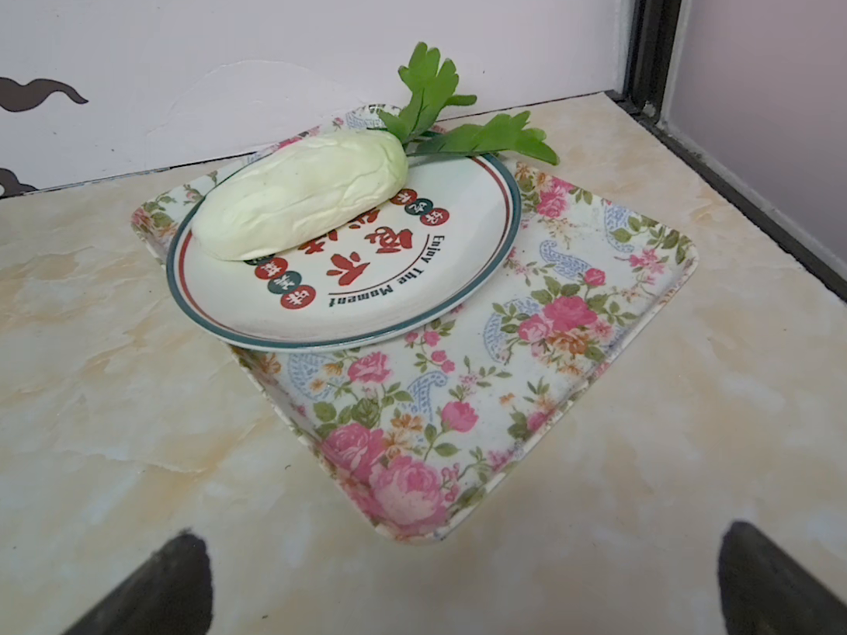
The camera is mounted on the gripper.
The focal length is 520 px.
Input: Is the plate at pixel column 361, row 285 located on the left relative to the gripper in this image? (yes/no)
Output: yes
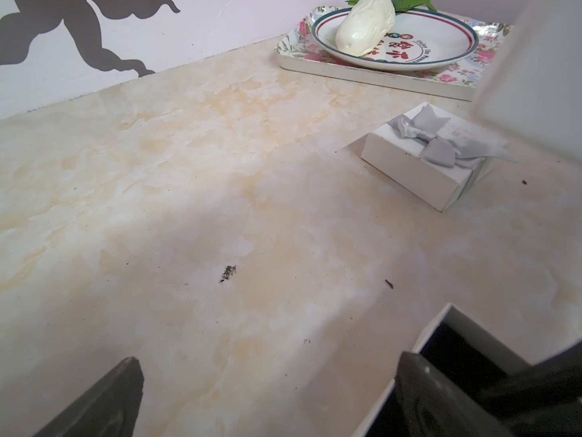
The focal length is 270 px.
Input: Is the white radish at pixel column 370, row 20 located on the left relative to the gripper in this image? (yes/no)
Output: no
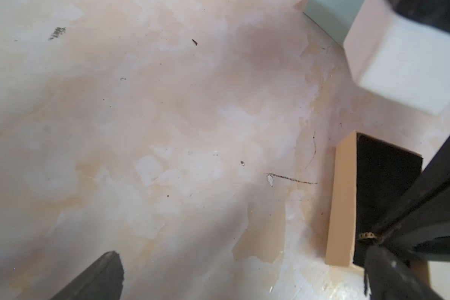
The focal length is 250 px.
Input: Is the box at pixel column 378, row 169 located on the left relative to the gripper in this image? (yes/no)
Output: no
